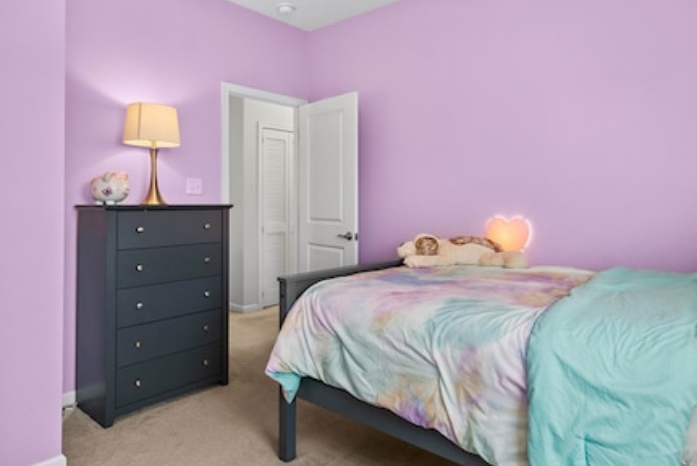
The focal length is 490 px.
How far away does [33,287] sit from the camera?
2.12 m

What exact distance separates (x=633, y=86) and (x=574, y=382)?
2.07 metres

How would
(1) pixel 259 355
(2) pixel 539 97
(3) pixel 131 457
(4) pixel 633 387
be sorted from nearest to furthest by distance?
(4) pixel 633 387 → (3) pixel 131 457 → (2) pixel 539 97 → (1) pixel 259 355

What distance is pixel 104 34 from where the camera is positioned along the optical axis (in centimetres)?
309

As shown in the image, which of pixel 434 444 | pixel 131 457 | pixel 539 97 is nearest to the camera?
pixel 434 444

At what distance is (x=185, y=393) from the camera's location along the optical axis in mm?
3103

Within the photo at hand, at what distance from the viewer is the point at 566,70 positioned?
9.76 ft

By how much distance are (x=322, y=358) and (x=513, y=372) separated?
85cm

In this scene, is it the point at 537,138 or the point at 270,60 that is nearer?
the point at 537,138

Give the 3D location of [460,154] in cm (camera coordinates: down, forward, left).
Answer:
(-58, 352, -81)

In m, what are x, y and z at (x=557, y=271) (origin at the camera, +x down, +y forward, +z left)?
(0.21, 2.80, -1.19)

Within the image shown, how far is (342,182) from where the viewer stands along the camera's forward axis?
394cm

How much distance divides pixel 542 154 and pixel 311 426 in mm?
2141

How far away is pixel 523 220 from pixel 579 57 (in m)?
1.07

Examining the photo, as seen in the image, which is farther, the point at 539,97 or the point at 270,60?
the point at 270,60

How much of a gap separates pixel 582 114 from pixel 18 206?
299 cm

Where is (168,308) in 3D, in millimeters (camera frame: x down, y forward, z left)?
(433, 2973, 1056)

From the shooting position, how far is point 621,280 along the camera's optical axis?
2.23 metres

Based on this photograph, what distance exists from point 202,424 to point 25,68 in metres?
1.91

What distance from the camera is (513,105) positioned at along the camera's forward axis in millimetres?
3230

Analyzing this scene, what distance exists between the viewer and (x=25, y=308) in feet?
6.92

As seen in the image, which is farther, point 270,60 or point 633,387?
point 270,60

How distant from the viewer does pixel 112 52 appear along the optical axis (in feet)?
10.3
